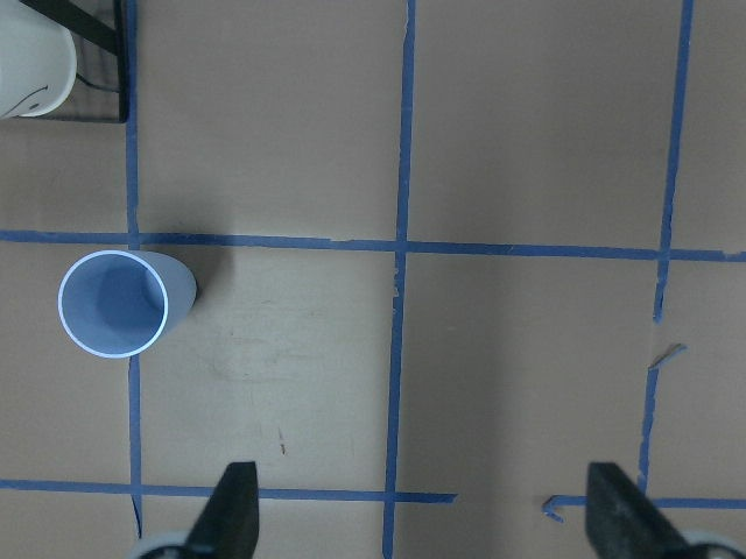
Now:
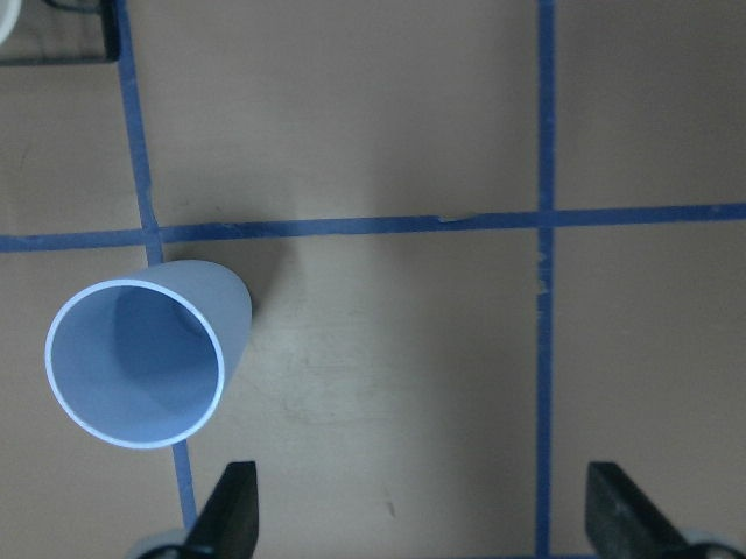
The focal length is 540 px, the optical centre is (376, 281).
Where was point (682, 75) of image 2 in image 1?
[488, 161]
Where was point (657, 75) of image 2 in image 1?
[472, 159]
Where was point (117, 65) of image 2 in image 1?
[125, 125]
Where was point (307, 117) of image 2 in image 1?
[245, 168]
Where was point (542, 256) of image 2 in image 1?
[397, 271]
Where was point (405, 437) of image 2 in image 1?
[297, 395]
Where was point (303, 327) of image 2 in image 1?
[231, 309]
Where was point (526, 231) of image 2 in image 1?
[387, 253]
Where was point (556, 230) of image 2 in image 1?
[407, 254]
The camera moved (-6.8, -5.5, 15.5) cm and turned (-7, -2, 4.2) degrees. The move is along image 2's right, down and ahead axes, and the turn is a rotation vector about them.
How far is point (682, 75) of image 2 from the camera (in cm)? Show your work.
In image 1: (488, 161)
Lens distortion: small
Corrected for the turn = (488, 161) rotated by (7, 2, -4.2) degrees = (500, 79)
Parallax in x = 500 - 682 = -182 px
Pixels from centre = 500 - 376 = 124 px
Depth = (focal length * move right - pixels from centre * move ahead) / parallax = (540 * (-6.8) - 124 * 15.5) / (-182) = (-3672 - 1922) / (-182) = -5594 / (-182) = 30.7 cm
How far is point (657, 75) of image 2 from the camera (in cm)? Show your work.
In image 1: (472, 159)
Lens distortion: small
Corrected for the turn = (472, 159) rotated by (7, 2, -4.2) degrees = (483, 78)
Parallax in x = 483 - 657 = -174 px
Pixels from centre = 483 - 376 = 107 px
Depth = (focal length * move right - pixels from centre * move ahead) / parallax = (540 * (-6.8) - 107 * 15.5) / (-174) = (-3672 - 1658.5) / (-174) = -5330.5 / (-174) = 30.6 cm
